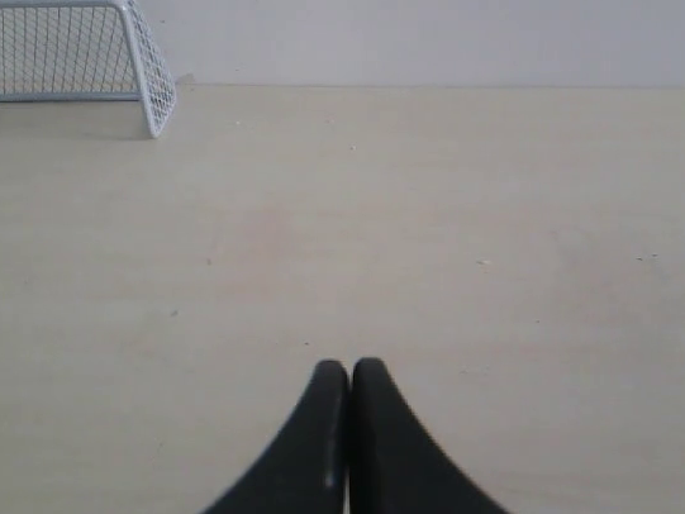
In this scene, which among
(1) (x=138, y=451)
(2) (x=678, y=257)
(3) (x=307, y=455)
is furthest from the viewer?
(2) (x=678, y=257)

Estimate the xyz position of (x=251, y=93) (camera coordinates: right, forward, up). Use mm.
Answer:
(-96, 653, 172)

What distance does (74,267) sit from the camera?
0.423 meters

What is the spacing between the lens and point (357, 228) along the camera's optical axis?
17.76 inches

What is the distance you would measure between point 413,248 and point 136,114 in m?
0.339

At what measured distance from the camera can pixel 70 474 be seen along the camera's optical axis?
29.8 cm

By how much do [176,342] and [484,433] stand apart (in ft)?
0.584

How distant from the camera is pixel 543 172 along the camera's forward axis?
50.7cm

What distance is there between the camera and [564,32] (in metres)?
0.606

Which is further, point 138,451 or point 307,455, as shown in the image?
point 138,451

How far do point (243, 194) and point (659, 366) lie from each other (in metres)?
0.312

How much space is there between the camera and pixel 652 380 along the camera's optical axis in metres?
0.334

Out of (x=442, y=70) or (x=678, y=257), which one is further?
(x=442, y=70)

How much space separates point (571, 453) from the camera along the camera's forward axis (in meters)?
0.298

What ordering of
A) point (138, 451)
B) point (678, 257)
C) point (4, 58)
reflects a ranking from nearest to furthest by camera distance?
1. point (138, 451)
2. point (678, 257)
3. point (4, 58)

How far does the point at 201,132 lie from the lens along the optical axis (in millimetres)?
581

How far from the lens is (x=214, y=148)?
556mm

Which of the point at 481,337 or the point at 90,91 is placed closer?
the point at 481,337

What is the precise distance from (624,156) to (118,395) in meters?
0.432

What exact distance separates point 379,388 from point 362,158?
44.5 centimetres

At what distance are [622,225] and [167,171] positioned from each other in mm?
358

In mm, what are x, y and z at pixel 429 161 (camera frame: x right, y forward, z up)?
(74, 528, 82)

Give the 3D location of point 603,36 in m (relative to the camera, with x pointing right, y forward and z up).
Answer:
(0.256, 0.605, 0.217)
